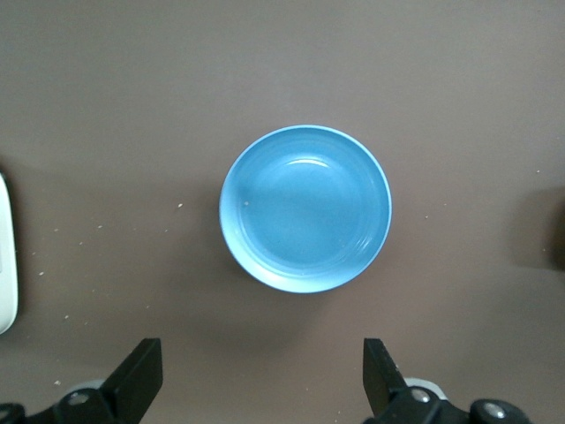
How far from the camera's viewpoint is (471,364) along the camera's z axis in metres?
0.48

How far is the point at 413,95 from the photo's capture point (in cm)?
39.5

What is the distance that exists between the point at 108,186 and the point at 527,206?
0.52 metres

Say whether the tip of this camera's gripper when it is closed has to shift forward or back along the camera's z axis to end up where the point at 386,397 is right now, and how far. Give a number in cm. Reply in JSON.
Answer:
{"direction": "back", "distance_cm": 5.0}

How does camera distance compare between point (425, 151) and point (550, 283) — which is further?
point (550, 283)

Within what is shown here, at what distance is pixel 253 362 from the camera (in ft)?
1.53

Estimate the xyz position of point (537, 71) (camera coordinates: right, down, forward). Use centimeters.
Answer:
(29.1, -16.8, 39.3)

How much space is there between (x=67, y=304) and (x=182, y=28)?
1.205 feet

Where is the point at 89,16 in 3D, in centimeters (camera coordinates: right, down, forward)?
(-21.2, -21.6, 36.6)

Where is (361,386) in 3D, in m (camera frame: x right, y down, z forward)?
(0.107, 0.241, 0.480)

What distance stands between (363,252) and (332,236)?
0.137 feet

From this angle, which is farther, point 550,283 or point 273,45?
point 550,283

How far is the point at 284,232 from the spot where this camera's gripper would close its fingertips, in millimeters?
259

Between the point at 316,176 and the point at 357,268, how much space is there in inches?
4.79

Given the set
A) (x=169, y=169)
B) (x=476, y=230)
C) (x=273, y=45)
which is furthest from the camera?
(x=476, y=230)

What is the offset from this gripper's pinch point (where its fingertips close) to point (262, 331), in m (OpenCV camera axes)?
(-0.020, 0.093, 0.292)

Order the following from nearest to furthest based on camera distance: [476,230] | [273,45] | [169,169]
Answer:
[273,45], [169,169], [476,230]

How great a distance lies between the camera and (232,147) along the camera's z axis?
0.40 m

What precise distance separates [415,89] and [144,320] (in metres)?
0.44

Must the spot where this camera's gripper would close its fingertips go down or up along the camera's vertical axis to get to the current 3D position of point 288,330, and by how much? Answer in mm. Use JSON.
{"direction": "down", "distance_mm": 92}

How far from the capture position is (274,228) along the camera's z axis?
0.42 m

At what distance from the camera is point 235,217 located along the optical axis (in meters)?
0.41

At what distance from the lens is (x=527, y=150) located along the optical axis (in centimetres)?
41.3

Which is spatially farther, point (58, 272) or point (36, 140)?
point (58, 272)

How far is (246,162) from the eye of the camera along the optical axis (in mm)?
388

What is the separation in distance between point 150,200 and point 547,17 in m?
0.50

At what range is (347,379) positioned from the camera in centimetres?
47.7
